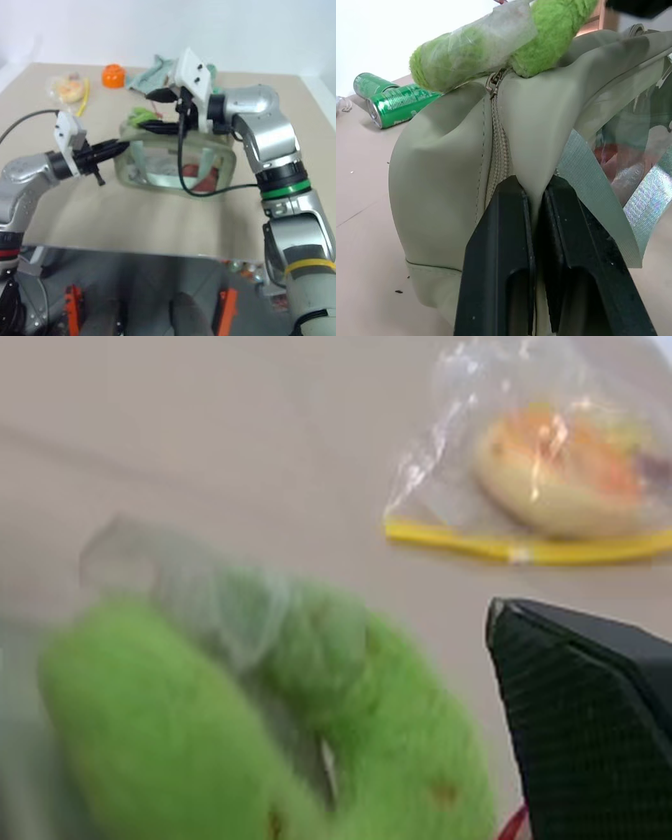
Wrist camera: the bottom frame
In this image, is pixel [307, 679] over 20 cm away from the camera?
1. No
2. Yes
1
Pixel [666, 600] vs pixel [267, 429]: is the first one nearer the camera?
1. Yes
2. No
2
From this vantage point, how far off is pixel [320, 454]?
1. 30.7 cm
2. 51.4 cm
2
Work out how far pixel [479, 403] is from the camera's viewpoint.
1. 35.6 cm
2. 15.4 cm
3. 54.0 cm
4. 23.4 cm
3
what is distance of pixel [414, 764] to the camera
1. 14.9 cm
2. 31.8 cm
1
